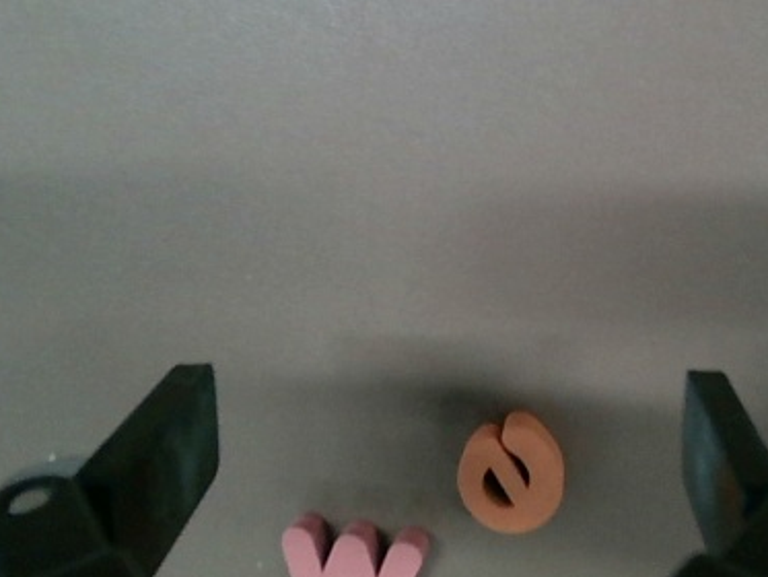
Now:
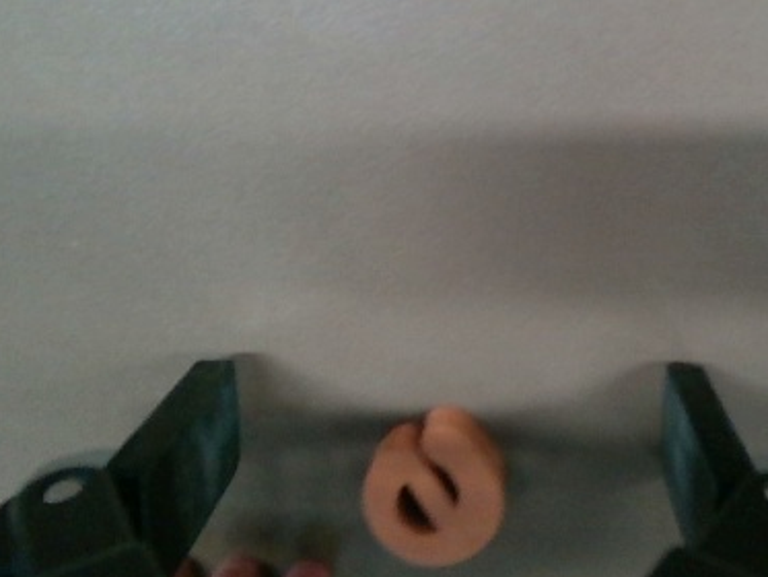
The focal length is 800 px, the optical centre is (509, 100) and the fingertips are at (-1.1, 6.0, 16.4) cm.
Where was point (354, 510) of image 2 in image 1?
[451, 484]
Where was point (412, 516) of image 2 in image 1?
[495, 492]
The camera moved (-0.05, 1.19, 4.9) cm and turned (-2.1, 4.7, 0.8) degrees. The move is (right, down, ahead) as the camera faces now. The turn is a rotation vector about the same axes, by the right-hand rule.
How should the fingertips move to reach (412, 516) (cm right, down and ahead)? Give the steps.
In image 1: (495, 492)
Lens distortion: small
Corrected for the turn = (495, 492) rotated by (2.1, -4.7, -0.8) degrees = (435, 459)
Disparity in y = 459 - 516 = -57 px
Pixels from centre = 459 - 100 = 359 px
Depth = (focal length * move down - pixels from centre * move ahead) / disparity = (800 * 1.19 - 359 * 4.9) / (-57) = (952 - 1759.1) / (-57) = -807.1 / (-57) = 14.2 cm
Right of the camera = (x - centre x) * depth / focal length = (412 - 509) * 14.2 / 800 = -1.7 cm
Down from the camera = (y - centre y) * depth / focal length = (516 - 100) * 14.2 / 800 = 7.4 cm
Offset = (right, down, depth) - fingertips = (-1.7, 7.4, 14.2) - (-1.1, 6.0, 16.4) = (-0.6, 1.4, -2.2) cm
Between the fingers? maybe
